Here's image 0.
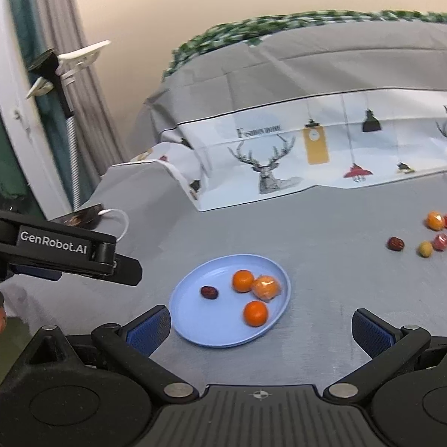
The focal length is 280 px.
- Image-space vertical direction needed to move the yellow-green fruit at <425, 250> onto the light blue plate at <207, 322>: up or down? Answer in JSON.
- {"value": "down"}
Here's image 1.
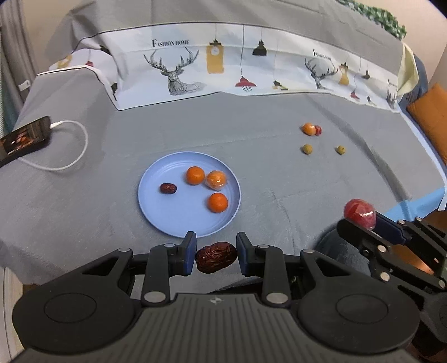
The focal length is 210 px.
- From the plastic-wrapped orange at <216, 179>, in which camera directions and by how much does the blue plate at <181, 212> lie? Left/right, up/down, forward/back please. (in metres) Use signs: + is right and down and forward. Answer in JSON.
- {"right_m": -0.066, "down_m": 0.061, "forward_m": -0.021}
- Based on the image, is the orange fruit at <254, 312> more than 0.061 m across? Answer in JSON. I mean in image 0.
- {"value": false}
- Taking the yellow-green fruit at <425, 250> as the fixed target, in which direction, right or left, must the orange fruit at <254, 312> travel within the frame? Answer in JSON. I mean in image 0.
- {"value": "right"}
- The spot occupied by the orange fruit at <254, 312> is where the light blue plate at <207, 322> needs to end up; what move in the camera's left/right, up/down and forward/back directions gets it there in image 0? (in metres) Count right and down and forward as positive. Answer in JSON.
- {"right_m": 0.074, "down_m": -0.024, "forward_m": -0.026}
